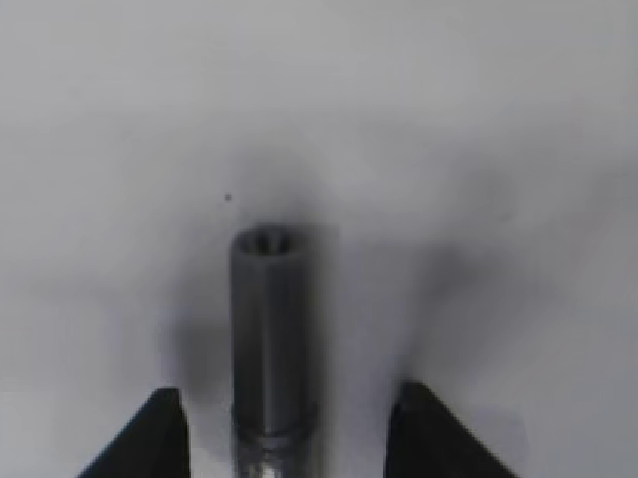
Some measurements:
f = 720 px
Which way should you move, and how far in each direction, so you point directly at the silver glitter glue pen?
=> left: 1 millimetre and up: 10 millimetres
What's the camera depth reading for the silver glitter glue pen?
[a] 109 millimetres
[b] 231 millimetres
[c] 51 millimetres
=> a
